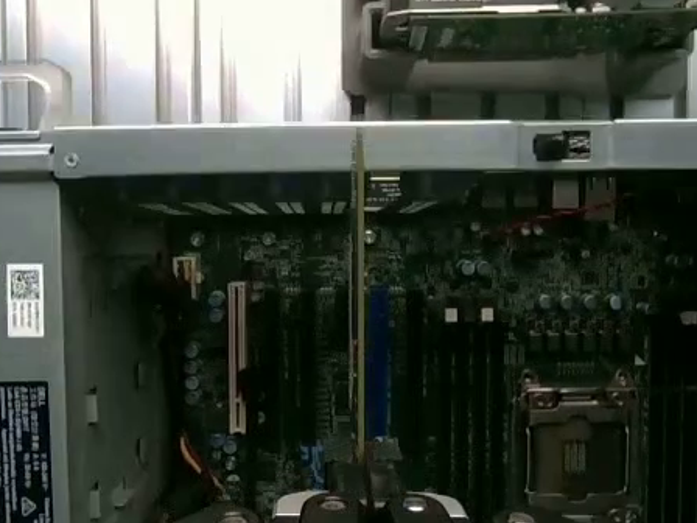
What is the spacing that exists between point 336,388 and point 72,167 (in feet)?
0.682

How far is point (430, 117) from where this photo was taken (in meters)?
0.377

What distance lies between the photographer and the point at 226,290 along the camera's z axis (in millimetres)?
355

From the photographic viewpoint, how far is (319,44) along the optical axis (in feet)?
1.225

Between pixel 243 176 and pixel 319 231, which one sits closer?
pixel 243 176

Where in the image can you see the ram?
[358, 280]

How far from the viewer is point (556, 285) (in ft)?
1.194

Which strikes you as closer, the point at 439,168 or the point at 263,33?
the point at 439,168

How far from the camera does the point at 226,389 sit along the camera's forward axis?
35.6 centimetres

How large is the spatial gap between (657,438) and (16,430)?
0.342 m

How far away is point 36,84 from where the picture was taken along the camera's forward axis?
14.45 inches

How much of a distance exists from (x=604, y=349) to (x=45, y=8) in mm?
393

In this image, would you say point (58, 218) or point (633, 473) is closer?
point (58, 218)

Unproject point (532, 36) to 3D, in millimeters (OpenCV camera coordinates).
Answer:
(95, -116, 321)

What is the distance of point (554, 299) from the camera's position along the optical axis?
36.3 centimetres

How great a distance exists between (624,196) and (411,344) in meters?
0.152

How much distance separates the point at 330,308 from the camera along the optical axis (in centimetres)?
35.9

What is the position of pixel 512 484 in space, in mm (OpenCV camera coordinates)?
(97, 132, 362)
